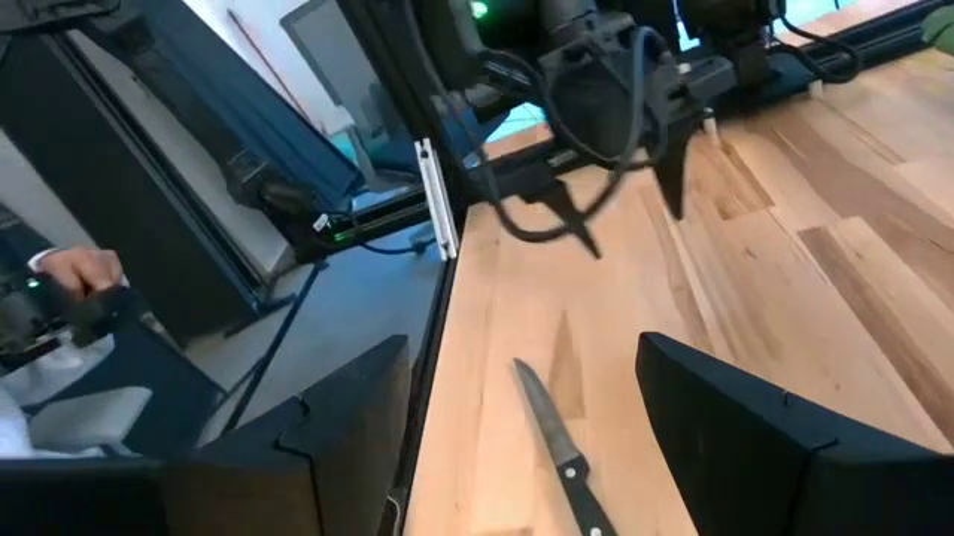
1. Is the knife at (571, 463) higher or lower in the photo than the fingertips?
Lower
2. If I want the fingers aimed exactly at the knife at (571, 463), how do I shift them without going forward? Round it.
Right: 4cm / down: 17cm
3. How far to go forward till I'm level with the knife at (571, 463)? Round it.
15cm
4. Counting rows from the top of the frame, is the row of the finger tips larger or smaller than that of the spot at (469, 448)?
Smaller
